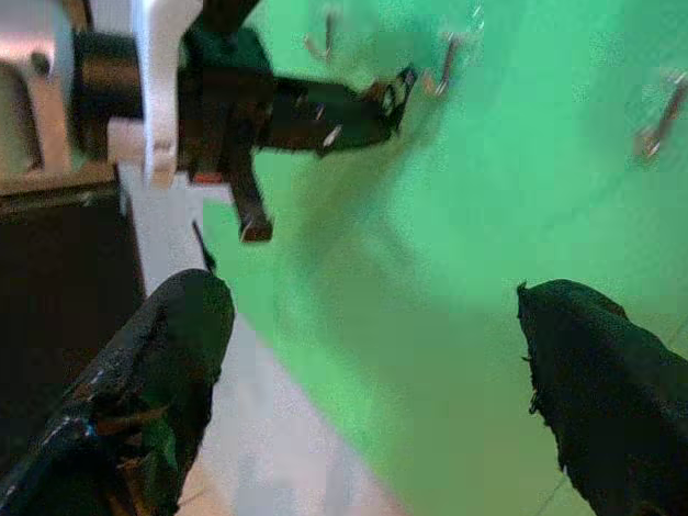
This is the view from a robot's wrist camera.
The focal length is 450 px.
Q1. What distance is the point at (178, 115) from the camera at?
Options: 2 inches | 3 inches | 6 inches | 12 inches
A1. 6 inches

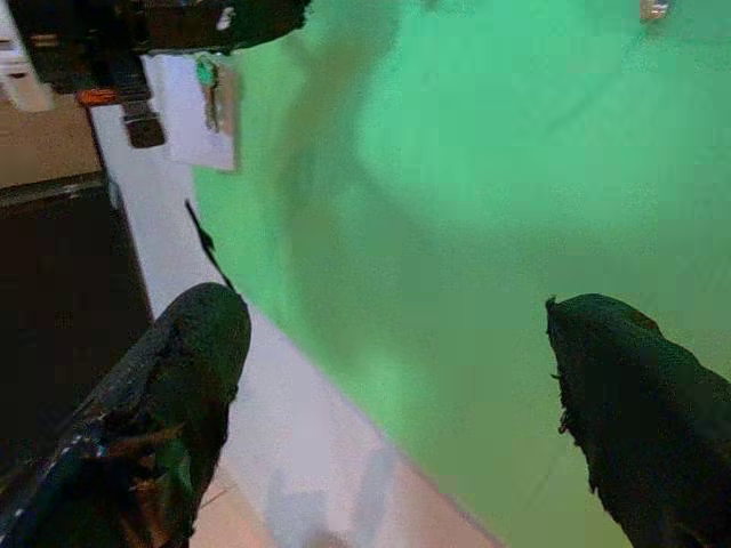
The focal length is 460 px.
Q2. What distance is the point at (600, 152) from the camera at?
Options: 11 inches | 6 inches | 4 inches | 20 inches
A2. 6 inches

